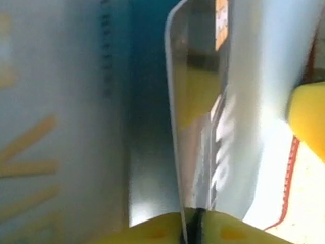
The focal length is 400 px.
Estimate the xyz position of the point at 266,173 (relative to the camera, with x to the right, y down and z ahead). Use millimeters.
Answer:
(37, 18, 142)

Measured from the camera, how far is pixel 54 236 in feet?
0.31

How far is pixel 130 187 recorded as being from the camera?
0.10 metres

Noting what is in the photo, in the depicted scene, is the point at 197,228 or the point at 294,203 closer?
the point at 197,228

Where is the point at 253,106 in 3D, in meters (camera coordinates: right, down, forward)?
(0.028, -0.005, 0.120)

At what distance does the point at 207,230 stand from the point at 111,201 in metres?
0.03

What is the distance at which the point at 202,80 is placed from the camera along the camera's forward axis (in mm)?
88

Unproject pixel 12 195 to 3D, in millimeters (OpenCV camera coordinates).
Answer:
(-30, 15, 83)

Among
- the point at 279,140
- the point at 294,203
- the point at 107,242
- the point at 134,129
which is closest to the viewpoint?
the point at 107,242

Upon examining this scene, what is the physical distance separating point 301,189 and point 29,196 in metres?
0.12

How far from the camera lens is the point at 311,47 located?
0.451 ft

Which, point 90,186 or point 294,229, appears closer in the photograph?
point 90,186

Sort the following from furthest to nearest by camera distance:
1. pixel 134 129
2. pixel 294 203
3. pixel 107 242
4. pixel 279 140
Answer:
pixel 294 203 > pixel 279 140 > pixel 134 129 > pixel 107 242

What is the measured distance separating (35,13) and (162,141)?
1.85 inches

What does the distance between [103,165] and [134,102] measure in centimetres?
1.6

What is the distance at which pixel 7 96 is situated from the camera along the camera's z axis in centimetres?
7.6

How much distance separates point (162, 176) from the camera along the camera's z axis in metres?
0.11

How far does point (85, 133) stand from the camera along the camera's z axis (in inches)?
3.51

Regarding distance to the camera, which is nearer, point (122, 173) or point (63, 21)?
point (63, 21)

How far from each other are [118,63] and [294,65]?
0.06 meters

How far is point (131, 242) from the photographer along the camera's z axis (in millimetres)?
76

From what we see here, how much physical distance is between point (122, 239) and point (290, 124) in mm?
78

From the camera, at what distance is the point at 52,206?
90mm
